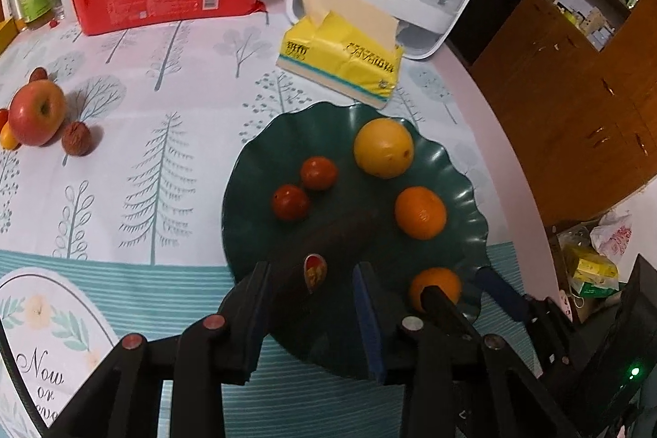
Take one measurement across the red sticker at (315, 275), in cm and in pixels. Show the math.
Actual size ~ 2.3 cm
Edges: (315, 253), (315, 289)
Size in pixels = 289 - 253 = 36 px
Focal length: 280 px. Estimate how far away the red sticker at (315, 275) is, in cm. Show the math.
Depth = focal length * actual size / size in pixels = 280 * 2.3 / 36 = 17.9 cm
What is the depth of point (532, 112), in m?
1.25
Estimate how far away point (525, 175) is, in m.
1.34
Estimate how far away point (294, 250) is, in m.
0.17
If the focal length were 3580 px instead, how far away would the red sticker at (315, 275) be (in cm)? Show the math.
Depth = focal length * actual size / size in pixels = 3580 * 2.3 / 36 = 228.7 cm
